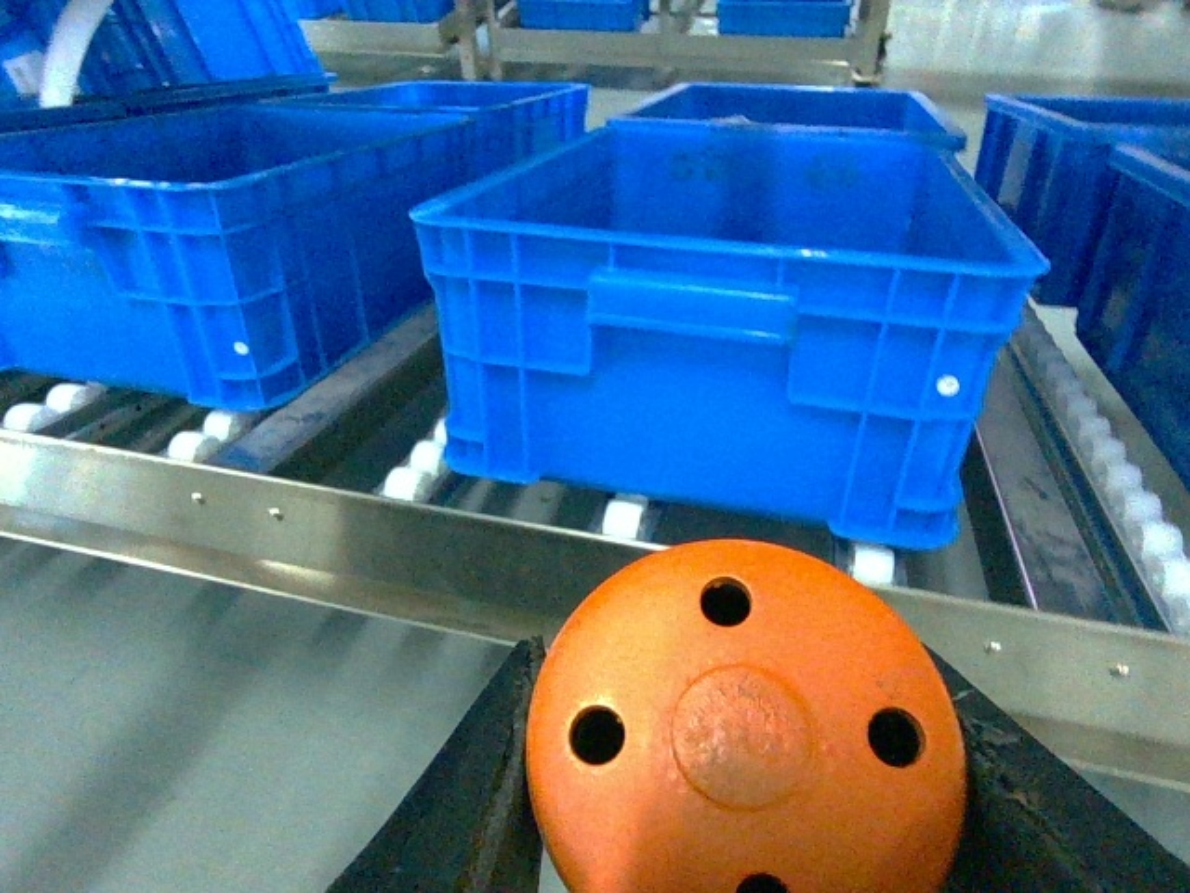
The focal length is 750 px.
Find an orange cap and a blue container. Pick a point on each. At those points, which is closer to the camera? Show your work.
Orange cap: pixel (746, 726), depth ≈ 6.8 cm
Blue container: pixel (733, 317), depth ≈ 36.6 cm
Compare the depths: 6.8 < 36.6
Closer: orange cap
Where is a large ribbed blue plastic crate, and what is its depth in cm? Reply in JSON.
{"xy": [1047, 144], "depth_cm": 78.2}
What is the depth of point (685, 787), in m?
0.07
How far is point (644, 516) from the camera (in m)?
0.46
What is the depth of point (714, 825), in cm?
6.6
